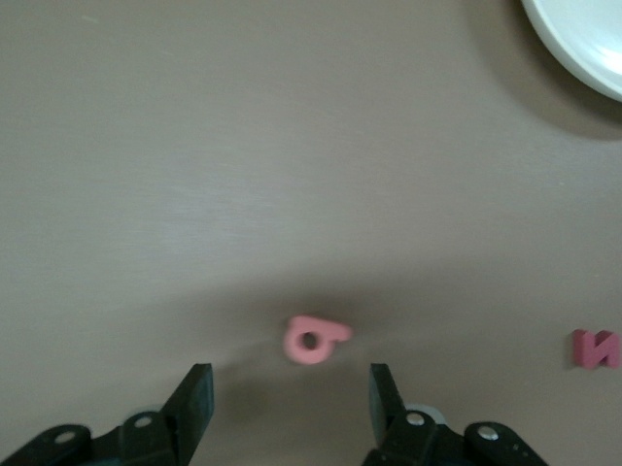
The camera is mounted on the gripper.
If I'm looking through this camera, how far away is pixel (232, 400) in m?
0.211
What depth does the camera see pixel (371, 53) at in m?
0.226
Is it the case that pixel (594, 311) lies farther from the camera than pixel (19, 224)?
Yes
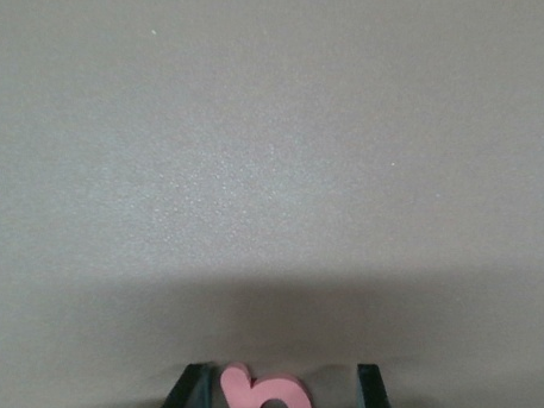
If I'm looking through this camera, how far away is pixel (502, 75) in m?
0.171
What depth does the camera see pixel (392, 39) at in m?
0.172
